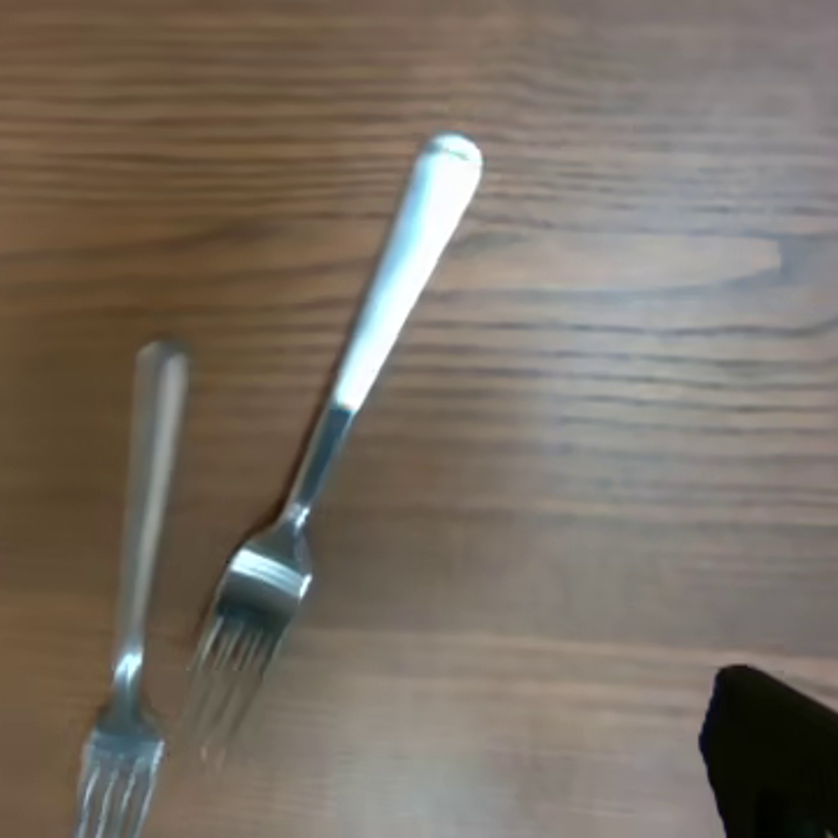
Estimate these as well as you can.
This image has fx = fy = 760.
Keeping the longer fork located at column 343, row 431 where it is, which way must the shorter fork located at column 145, row 559 be moved to reach it, right or left?
=> right
vertically in the picture, does the shorter fork located at column 145, row 559 go down or up to reach the longer fork located at column 343, row 431?
=> up
Would the gripper's fingertips pass the longer fork located at column 343, row 431 on a forward move of 20 cm?
=> yes
